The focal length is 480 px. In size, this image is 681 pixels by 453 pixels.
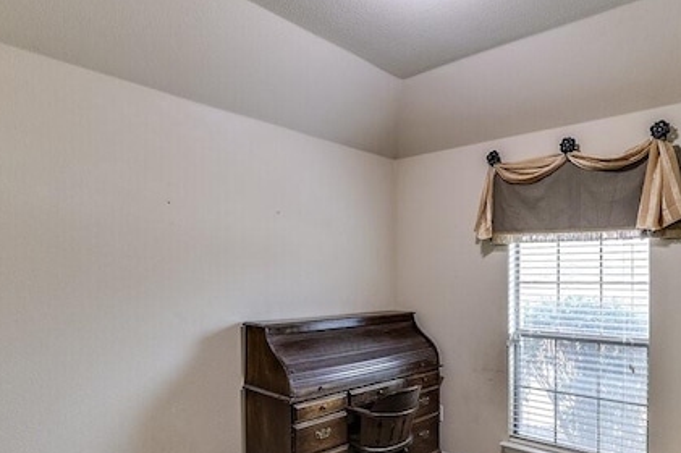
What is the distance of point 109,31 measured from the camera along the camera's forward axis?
8.08ft

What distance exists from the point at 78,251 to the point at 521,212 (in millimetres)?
2611

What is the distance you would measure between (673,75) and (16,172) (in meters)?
3.29

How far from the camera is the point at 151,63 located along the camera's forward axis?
8.78 feet

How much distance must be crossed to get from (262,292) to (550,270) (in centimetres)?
194

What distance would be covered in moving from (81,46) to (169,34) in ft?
1.28

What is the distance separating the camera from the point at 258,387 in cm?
293

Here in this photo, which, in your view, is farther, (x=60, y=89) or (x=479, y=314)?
(x=479, y=314)

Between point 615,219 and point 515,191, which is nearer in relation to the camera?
point 615,219

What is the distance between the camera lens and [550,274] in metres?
3.08

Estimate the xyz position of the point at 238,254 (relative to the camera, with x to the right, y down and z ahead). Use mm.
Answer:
(-622, 187, 3110)

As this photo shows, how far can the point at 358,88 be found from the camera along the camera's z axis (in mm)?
3277

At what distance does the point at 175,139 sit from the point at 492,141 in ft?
6.88

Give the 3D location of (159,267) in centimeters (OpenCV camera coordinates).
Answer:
(-98, 24, 279)

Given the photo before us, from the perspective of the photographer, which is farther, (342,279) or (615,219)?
(342,279)

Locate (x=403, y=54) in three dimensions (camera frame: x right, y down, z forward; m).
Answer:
(0.40, -1.05, 2.95)

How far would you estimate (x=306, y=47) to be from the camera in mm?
2855

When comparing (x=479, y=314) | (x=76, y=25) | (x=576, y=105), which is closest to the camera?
(x=76, y=25)

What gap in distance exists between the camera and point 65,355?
2.46m

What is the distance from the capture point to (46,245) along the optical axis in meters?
2.45

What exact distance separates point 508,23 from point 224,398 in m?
2.69

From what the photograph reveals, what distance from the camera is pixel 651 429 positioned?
254 centimetres

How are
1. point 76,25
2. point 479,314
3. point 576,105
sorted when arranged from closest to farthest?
1. point 76,25
2. point 576,105
3. point 479,314
